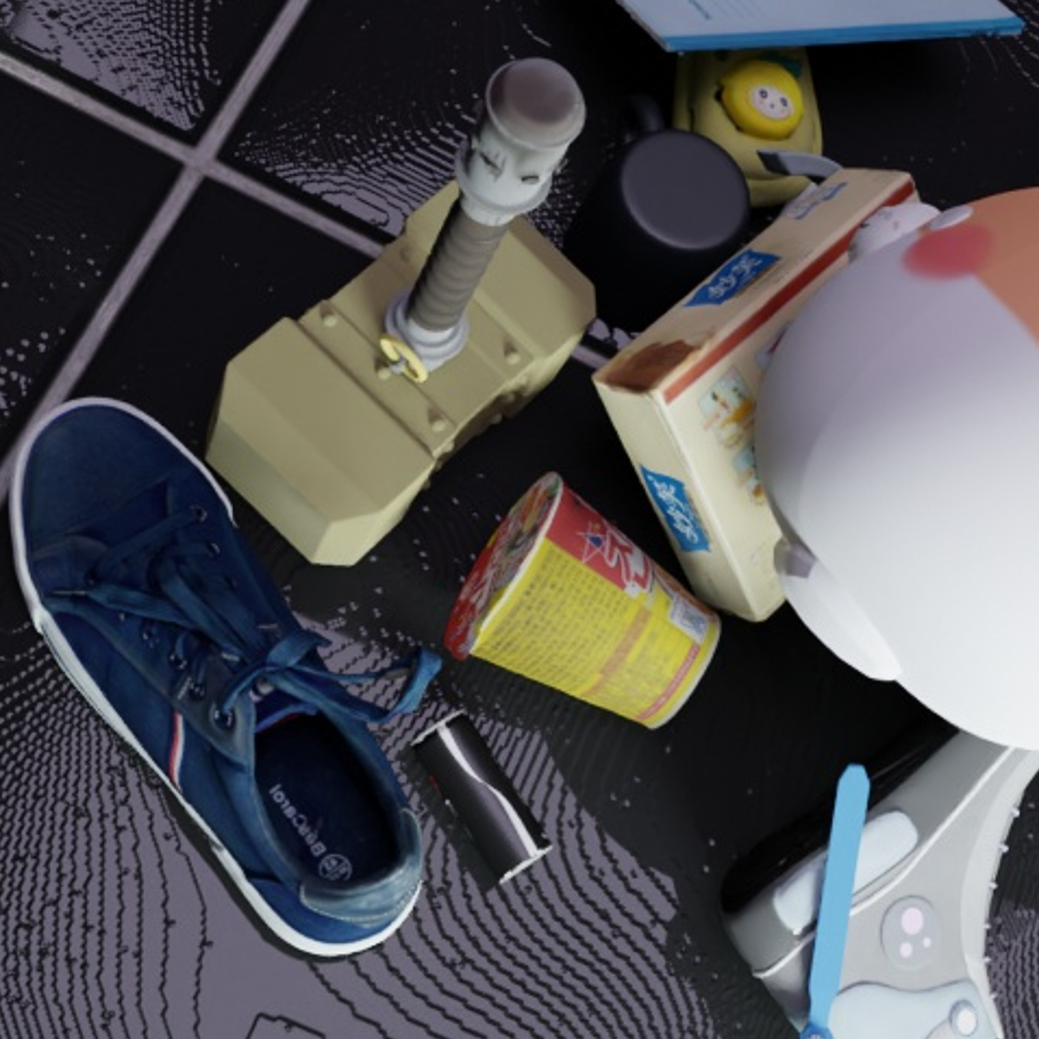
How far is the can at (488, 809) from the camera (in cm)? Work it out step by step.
Opposite edges: (434, 722), (525, 871)
Actual span across the view: about 8.5 cm
Span in the image = sqrt((525 - 434)^2 + (871 - 722)^2) = 175 px
Focal length: about 1990 px
Depth = focal length * actual span / span in the image = 1990 * 8.5 / 175 = 96.7 cm
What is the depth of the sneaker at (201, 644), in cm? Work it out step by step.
Opposite edges: (50, 412), (422, 883)
Actual span across the view: about 27.3 cm
Span in the image = sqrt((422 - 50)^2 + (883 - 412)^2) = 600 px
Depth = focal length * actual span / span in the image = 1990 * 27.3 / 600 = 90.5 cm
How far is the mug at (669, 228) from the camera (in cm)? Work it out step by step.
Opposite edges: (714, 142), (597, 313)
Actual span across the view: about 11.4 cm
Span in the image = sqrt((714 - 597)^2 + (313 - 142)^2) = 207 px
Depth = focal length * actual span / span in the image = 1990 * 11.4 / 207 = 109.6 cm
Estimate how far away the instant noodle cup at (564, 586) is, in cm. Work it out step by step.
Opposite edges: (482, 549), (698, 686)
Actual span across the view: about 12.8 cm
Span in the image = sqrt((698 - 482)^2 + (686 - 549)^2) = 256 px
Depth = focal length * actual span / span in the image = 1990 * 12.8 / 256 = 99.5 cm
